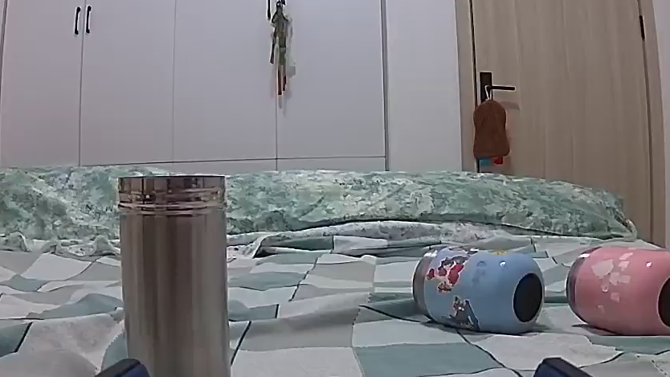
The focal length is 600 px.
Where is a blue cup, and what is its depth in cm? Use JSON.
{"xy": [478, 289], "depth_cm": 51.7}
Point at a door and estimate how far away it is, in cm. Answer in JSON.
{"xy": [553, 33], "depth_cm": 226.5}
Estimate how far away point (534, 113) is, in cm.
227.9
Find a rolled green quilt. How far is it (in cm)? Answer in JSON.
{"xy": [345, 198], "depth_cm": 116.5}
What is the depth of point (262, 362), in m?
0.444
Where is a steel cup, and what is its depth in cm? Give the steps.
Location: (175, 302)
Edges: (124, 308), (226, 303)
Size in pixels = sqrt((226 - 124)**2 + (308 - 303)**2) = 102 px
True size ~ 5.6 cm
Depth = focal length * true size / size in pixels = 600 * 5.6 / 102 = 32.9 cm
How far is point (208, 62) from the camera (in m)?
2.278
